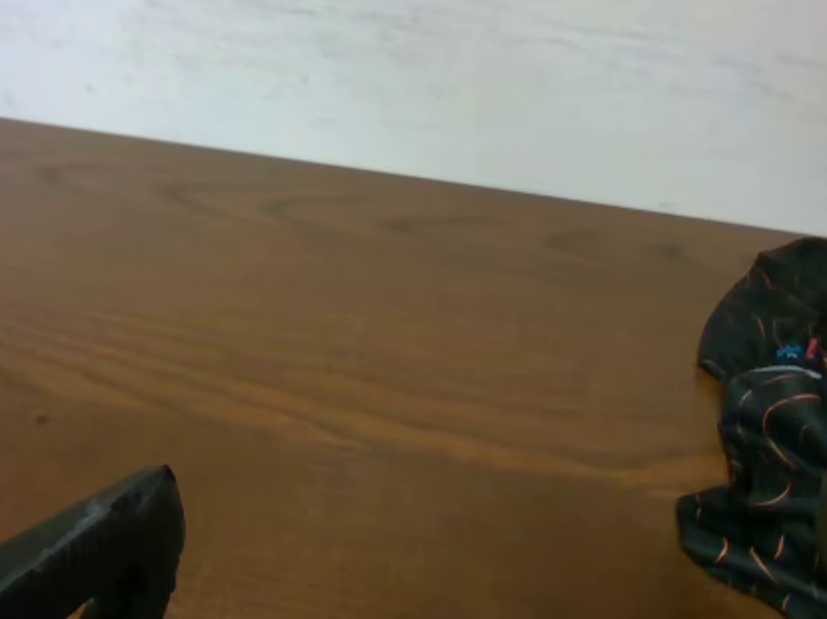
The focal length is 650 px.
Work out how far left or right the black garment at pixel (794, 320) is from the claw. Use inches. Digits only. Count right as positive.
7.5
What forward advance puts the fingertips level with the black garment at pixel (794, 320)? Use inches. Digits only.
11.6
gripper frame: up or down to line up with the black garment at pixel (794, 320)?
down
